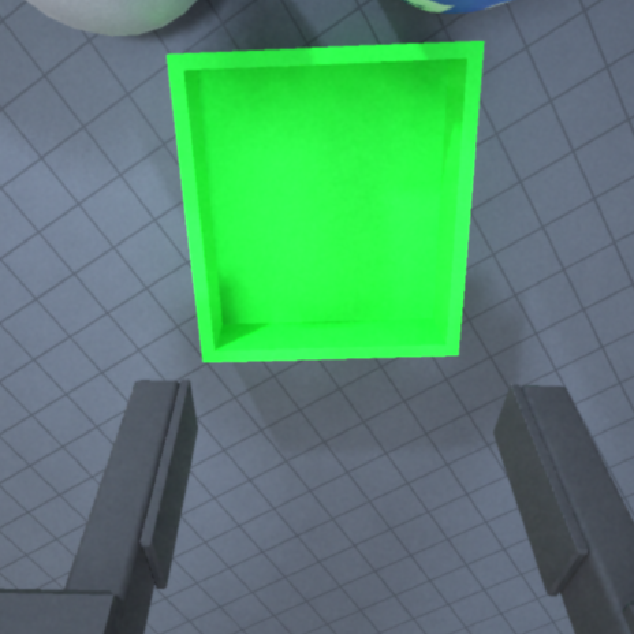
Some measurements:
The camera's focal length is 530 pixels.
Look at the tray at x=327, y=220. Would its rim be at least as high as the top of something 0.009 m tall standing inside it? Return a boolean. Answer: true
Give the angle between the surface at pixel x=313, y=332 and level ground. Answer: 90 degrees
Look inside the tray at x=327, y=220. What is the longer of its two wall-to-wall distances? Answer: 0.082 m
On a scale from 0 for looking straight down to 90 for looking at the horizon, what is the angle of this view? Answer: 26 degrees
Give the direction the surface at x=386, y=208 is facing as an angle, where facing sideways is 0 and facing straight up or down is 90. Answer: 90 degrees
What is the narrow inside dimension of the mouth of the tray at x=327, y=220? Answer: 0.072 m
